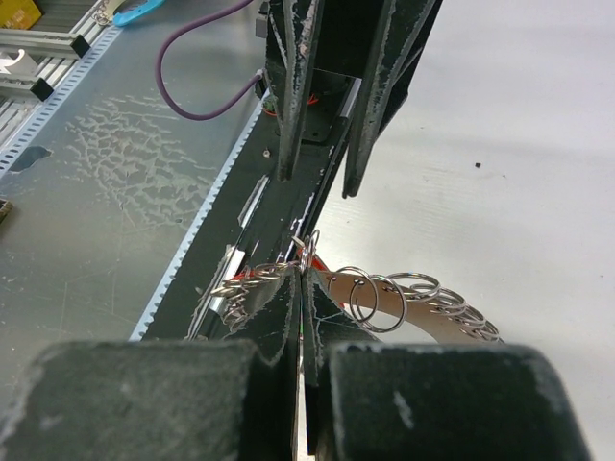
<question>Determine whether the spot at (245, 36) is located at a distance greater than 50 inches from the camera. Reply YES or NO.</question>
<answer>NO</answer>
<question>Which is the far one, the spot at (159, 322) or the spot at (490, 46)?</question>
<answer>The spot at (490, 46)</answer>
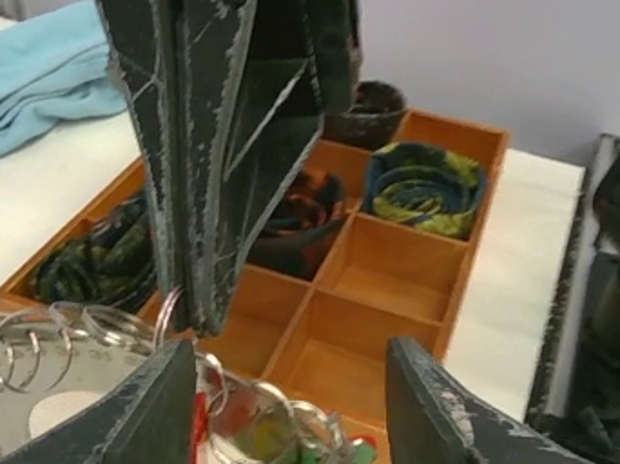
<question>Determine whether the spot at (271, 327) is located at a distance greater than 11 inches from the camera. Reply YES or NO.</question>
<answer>YES</answer>
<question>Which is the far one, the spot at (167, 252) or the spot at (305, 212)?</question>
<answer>The spot at (305, 212)</answer>
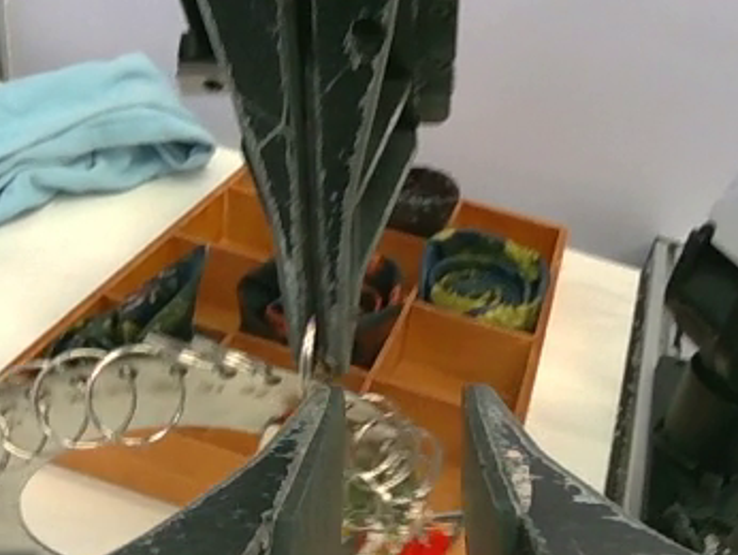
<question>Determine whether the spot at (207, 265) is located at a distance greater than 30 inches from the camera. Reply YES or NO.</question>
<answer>NO</answer>
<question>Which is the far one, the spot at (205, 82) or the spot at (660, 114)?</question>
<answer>The spot at (660, 114)</answer>
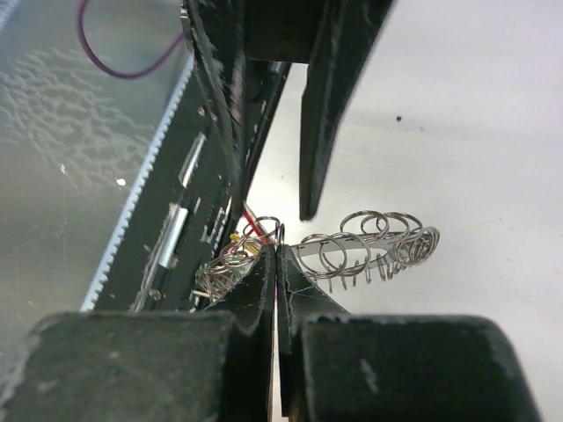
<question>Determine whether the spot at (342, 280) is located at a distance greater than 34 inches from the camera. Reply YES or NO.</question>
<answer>NO</answer>
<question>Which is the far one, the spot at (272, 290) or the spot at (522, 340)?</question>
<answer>The spot at (522, 340)</answer>
